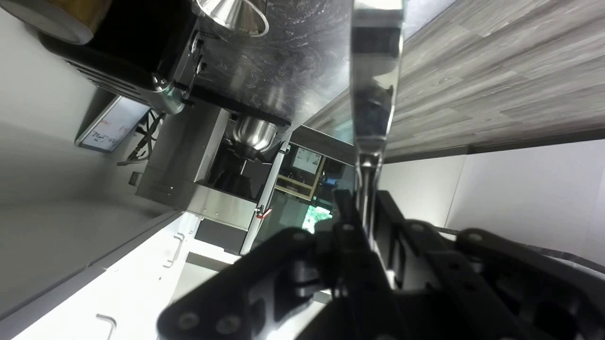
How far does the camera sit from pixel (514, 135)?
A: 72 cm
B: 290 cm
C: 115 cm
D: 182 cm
B

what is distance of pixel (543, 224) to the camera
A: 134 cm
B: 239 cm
B

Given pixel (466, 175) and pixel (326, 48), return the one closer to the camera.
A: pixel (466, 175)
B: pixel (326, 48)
B

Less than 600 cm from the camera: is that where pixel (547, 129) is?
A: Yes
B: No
A

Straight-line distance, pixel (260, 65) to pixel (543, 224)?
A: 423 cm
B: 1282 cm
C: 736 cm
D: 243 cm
D

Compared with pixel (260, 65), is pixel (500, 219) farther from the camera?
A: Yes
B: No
A

